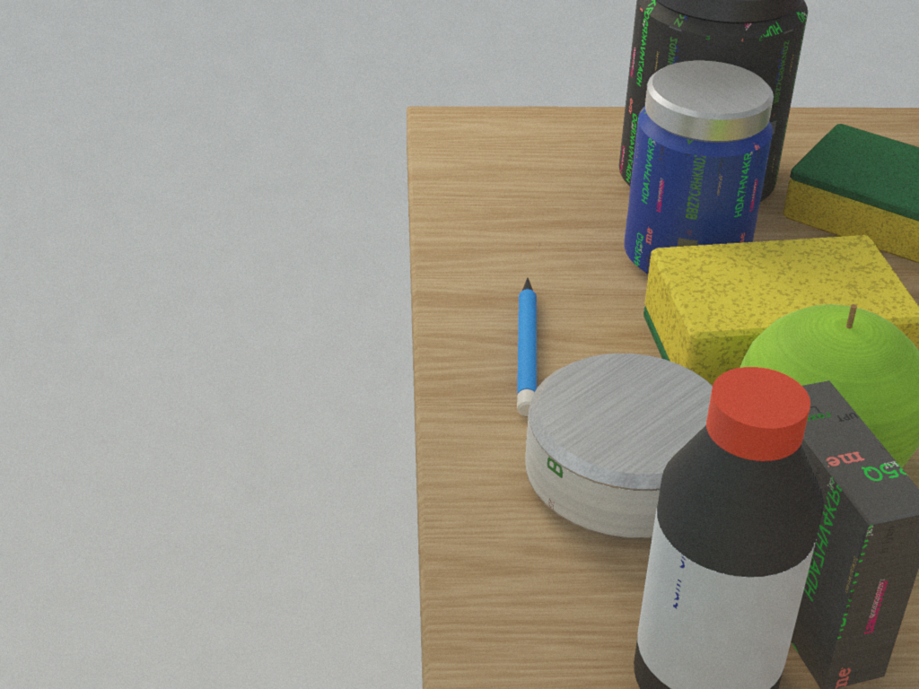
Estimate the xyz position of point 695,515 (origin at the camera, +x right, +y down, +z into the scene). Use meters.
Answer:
(0.074, 0.053, 0.439)

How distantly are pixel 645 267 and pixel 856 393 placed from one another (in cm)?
18.2

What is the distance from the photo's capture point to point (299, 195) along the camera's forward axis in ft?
7.817

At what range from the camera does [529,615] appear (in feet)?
1.731

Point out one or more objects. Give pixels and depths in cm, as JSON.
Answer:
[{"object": "jar", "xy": [698, 159], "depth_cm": 65.5}, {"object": "pen", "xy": [527, 348], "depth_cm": 64.6}]

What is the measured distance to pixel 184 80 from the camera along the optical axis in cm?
271.3

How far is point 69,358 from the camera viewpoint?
200.7 cm

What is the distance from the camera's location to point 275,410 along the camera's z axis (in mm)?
1926

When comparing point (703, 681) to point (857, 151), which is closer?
point (703, 681)

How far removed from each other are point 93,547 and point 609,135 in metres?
1.094

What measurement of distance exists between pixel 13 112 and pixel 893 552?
2.388 meters

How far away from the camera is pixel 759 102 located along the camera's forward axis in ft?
2.148

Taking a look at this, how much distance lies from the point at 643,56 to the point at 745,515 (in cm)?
35.7

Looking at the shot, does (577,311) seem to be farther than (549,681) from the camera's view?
Yes

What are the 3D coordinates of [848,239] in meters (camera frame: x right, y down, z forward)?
(0.186, -0.050, 0.671)

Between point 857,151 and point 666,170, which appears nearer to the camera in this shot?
point 666,170

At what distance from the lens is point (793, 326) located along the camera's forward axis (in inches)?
22.24

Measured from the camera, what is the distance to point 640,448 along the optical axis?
0.553 m
